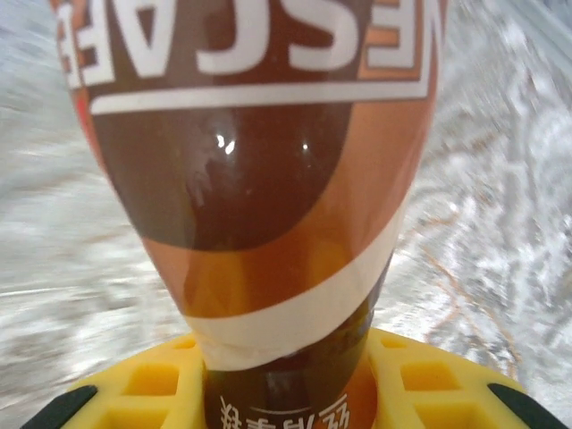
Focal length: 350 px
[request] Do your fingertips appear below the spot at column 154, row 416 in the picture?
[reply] no
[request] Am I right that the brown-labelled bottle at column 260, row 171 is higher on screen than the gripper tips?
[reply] yes
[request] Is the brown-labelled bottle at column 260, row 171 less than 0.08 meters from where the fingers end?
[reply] yes
